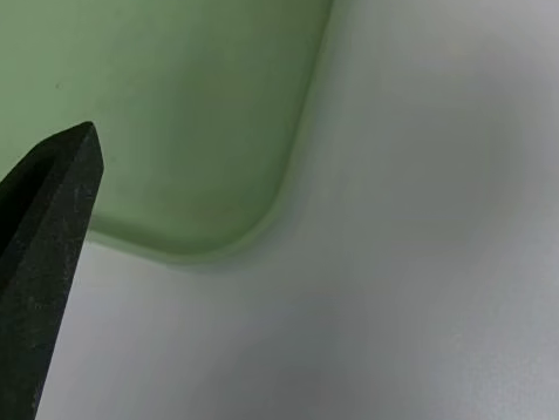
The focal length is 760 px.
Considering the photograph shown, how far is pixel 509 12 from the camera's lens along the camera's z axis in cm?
22.8

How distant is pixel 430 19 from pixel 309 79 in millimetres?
42

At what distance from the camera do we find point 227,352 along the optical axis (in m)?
0.240

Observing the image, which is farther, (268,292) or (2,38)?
(2,38)

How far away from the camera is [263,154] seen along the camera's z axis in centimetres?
24.0

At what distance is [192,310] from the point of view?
0.796ft

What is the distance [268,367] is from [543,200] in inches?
3.84

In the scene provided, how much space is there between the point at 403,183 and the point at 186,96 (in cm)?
7.5

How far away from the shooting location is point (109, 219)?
0.817 feet

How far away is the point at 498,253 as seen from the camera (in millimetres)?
225

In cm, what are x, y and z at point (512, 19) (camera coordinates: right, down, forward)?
(7.2, -5.9, 22.8)

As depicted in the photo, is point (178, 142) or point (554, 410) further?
point (178, 142)

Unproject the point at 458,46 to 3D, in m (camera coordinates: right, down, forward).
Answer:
(0.056, -0.051, 0.230)

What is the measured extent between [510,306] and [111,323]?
124 millimetres

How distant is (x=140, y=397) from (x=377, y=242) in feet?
0.294

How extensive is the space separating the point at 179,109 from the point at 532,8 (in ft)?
0.376

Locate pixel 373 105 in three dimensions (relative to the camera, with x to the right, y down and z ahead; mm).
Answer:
(29, -33, 235)

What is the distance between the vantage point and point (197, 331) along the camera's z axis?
24.2 cm

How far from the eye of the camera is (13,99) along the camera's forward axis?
25.7cm

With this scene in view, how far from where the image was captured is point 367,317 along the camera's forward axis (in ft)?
0.760
